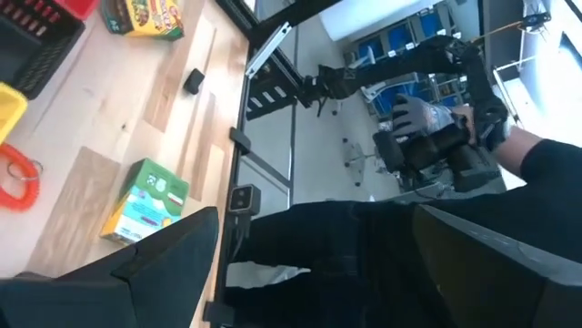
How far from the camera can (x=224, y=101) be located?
0.577m

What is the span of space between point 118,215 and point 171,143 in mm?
147

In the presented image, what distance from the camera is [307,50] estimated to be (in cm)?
367.0

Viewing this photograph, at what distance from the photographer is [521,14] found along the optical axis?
433.1 centimetres

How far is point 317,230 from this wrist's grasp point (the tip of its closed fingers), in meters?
0.687

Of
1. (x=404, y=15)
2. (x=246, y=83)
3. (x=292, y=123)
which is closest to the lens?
(x=246, y=83)

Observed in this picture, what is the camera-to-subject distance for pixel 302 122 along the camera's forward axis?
2905mm

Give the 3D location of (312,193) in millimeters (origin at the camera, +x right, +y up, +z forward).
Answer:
(177, -245, 2708)

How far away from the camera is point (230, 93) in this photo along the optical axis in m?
0.603

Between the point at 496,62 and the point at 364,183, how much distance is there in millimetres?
3150

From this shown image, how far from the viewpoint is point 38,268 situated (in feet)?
0.883

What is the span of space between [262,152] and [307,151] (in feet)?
2.473

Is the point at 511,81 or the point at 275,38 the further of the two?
the point at 511,81

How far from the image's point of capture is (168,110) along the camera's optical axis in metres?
0.451

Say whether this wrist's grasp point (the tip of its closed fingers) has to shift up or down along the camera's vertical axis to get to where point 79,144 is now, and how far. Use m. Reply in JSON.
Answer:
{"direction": "up", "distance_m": 0.044}

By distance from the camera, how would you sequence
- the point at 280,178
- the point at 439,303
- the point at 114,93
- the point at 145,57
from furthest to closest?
the point at 280,178, the point at 439,303, the point at 145,57, the point at 114,93

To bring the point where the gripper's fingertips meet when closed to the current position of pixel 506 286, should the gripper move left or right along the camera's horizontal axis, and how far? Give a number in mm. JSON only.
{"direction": "right", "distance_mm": 39}

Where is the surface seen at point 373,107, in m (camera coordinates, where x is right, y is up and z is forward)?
(1.279, 0.936, 4.690)

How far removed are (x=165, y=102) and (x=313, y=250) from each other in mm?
514

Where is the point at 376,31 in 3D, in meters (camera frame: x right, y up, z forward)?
(1.265, 2.059, 4.466)

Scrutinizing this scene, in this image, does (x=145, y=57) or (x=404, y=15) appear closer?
(x=145, y=57)

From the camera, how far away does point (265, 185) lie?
2119 mm

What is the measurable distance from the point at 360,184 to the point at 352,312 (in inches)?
129.51

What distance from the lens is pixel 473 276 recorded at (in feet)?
0.254

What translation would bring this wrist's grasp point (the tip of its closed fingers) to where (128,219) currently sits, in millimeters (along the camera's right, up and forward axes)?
(-193, -39, 215)

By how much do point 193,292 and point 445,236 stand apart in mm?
77

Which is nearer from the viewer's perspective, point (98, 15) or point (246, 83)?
point (98, 15)
